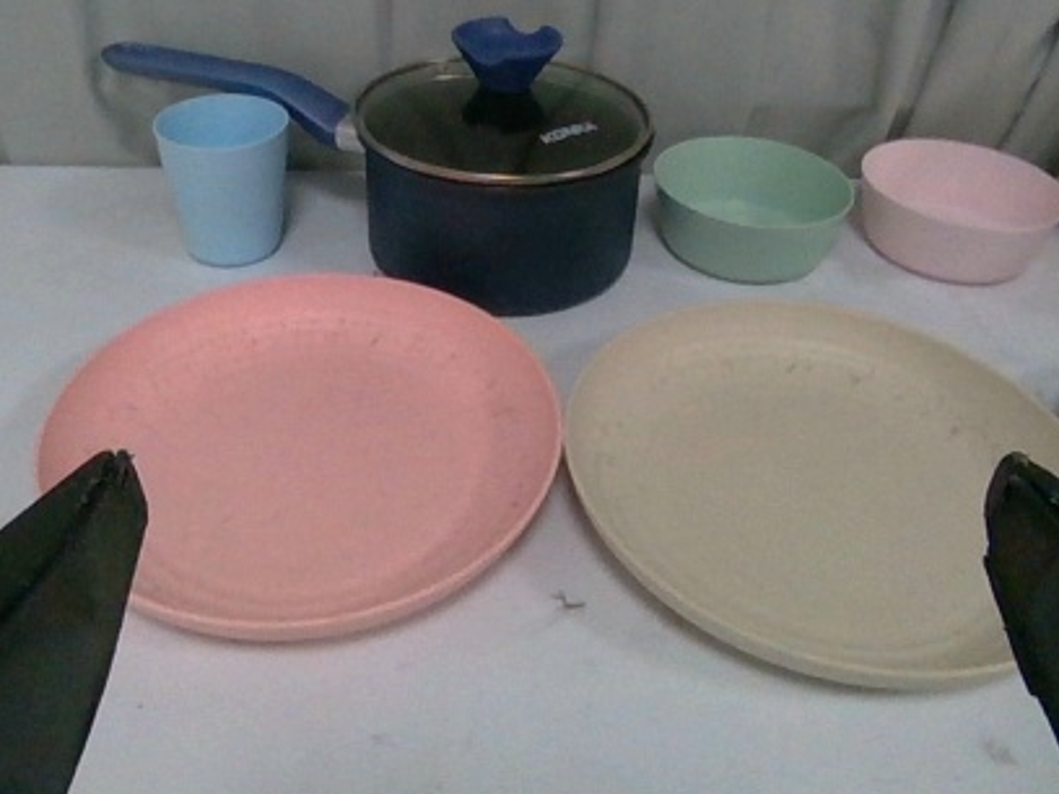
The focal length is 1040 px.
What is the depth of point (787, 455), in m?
0.474
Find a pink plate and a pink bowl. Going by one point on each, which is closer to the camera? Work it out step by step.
Pink plate: at (341, 442), depth ≈ 48.4 cm
Pink bowl: at (959, 240), depth ≈ 59.9 cm
Comparison: 48.4 < 59.9
Closer: pink plate
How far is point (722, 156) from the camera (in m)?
0.682
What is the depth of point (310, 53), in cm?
65.3
